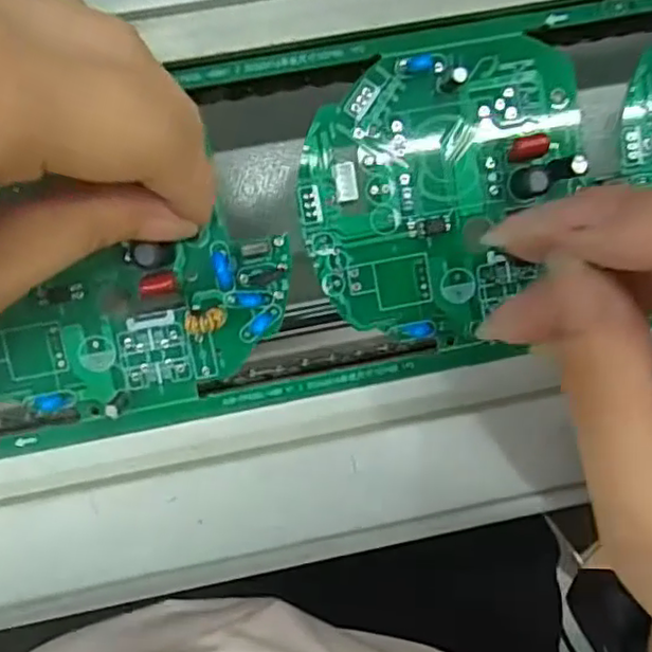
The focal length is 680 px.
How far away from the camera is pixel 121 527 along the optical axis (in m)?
0.187

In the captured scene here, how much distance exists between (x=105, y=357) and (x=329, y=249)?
7.1cm

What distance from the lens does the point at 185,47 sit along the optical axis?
17.7cm

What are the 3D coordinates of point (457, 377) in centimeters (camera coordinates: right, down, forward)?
(3.9, 1.5, 19.7)

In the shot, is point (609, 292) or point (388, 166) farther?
point (388, 166)

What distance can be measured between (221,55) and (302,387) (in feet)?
0.310

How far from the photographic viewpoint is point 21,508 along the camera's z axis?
0.610 feet

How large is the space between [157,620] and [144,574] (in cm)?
11.5

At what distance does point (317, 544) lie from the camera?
194mm

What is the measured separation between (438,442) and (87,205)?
0.113 m

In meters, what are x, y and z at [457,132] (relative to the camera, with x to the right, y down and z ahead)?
(0.038, -0.055, 0.193)

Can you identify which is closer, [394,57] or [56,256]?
[56,256]

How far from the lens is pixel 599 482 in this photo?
0.147 meters

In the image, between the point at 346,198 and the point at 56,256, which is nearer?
the point at 56,256

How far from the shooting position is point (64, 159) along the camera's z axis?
117 millimetres

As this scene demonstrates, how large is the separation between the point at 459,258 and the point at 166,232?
84 millimetres

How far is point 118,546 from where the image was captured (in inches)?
7.41

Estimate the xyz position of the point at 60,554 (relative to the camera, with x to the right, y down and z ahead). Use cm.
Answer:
(-7.3, 6.3, 18.7)

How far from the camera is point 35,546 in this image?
186 mm

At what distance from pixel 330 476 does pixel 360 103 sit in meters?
0.105

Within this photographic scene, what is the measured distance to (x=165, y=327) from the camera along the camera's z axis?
193 millimetres
